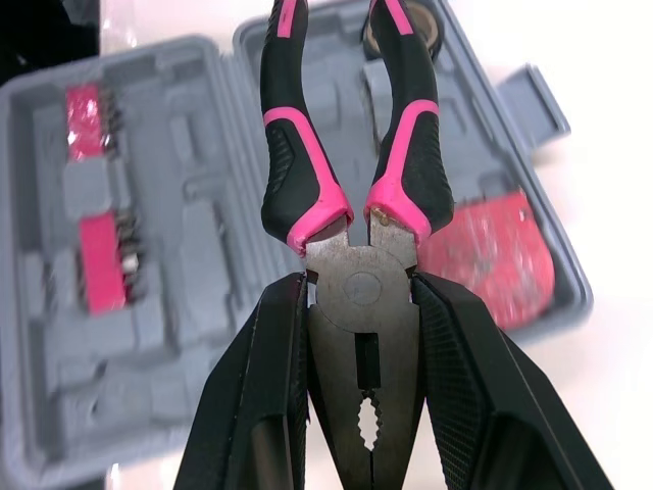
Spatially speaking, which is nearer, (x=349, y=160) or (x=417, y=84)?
(x=417, y=84)

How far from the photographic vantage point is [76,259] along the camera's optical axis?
0.617ft

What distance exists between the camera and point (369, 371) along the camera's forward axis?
0.09 meters

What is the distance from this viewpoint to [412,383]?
8.3 centimetres

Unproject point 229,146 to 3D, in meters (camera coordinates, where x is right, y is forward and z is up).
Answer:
(-0.050, 0.197, 0.050)

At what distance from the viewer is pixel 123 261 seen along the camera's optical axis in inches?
7.30

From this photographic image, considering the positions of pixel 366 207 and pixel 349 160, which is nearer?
pixel 366 207

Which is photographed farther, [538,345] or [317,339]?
[538,345]

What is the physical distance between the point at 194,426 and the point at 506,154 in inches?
6.96

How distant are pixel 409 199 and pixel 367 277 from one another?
21 mm

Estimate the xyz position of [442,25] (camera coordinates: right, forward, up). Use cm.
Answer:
(6.0, 21.2, 11.9)

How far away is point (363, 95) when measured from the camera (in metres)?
0.21

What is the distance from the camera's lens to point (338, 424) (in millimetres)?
83

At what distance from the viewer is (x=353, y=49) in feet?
0.71

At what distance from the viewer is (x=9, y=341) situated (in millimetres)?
175

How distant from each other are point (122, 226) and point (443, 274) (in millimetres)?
150

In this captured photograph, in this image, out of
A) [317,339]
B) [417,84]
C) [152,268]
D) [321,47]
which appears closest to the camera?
[317,339]

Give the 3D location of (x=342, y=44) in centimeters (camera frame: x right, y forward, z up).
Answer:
(0.7, 21.9, 11.2)

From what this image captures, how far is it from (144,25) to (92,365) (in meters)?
0.20

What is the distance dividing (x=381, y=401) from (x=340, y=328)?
0.055 feet

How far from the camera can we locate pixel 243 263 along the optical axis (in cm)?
18.0

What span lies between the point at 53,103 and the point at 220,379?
0.22 m

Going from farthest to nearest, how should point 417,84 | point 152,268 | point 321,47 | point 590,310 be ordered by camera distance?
point 321,47 → point 152,268 → point 590,310 → point 417,84
